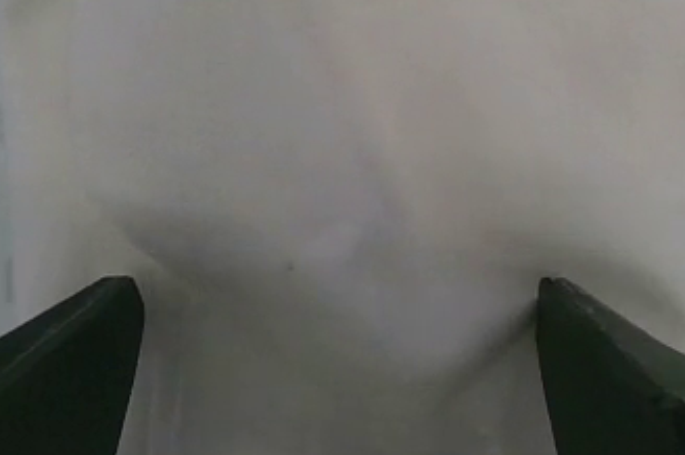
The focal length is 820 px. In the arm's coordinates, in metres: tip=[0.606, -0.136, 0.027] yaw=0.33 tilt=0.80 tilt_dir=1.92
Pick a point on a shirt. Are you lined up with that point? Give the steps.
Shirt: pixel (535, 72)
Spot straight below the gripper: (336, 293)
Offset right in the picture ≈ 0.035 m
Offset up in the picture ≈ 0.040 m
Picture right, in the arm's axes = (cos(yaw), sin(yaw)) = (cos(0.33), sin(0.33)) = (0.946, 0.324)
Picture up, in the arm's axes = (-sin(yaw), cos(yaw)) = (-0.324, 0.946)
Move = offset right * picture right + offset up * picture up = 0.035 * (0.946, 0.324) + 0.040 * (-0.324, 0.946) = (0.020, 0.049) m
Goal = tip + move = (0.606, -0.136) + (0.020, 0.049) = (0.626, -0.087) m
Length of the move = sqrt(0.020^2 + 0.049^2) = 0.053 m
Lined up (within 0.02 m)? 0.053 >= 0.02, so no
